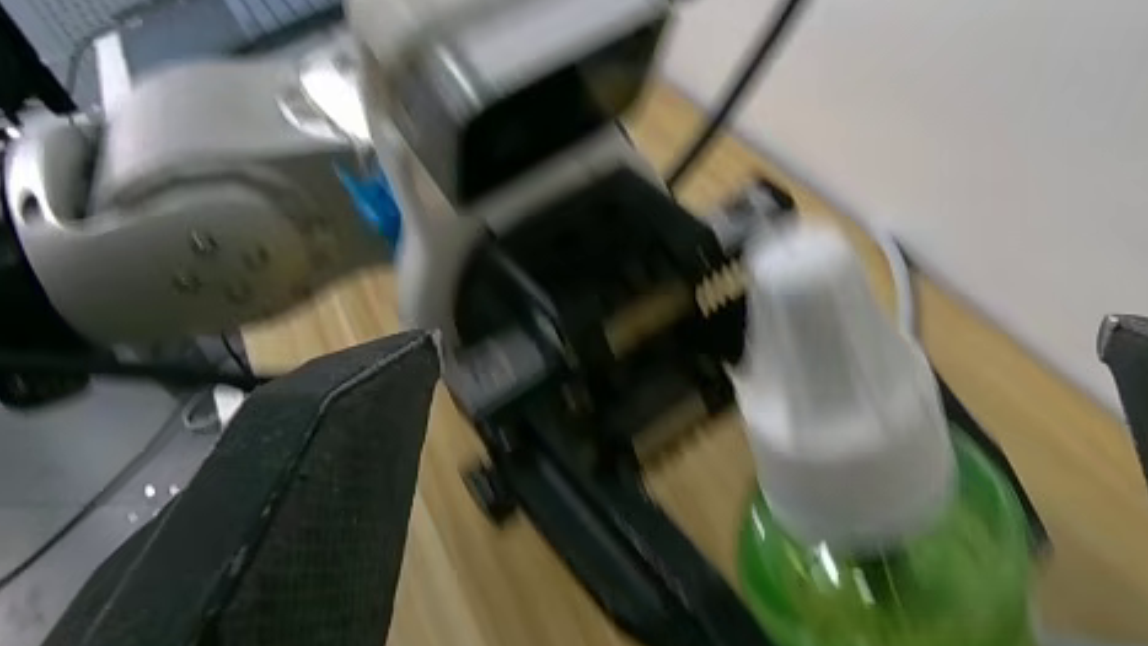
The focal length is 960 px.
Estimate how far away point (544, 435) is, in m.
0.176
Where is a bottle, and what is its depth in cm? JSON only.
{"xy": [881, 551], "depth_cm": 14.3}
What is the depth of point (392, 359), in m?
0.094
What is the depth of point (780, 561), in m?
0.151
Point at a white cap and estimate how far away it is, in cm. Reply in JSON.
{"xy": [837, 391], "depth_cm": 12.8}
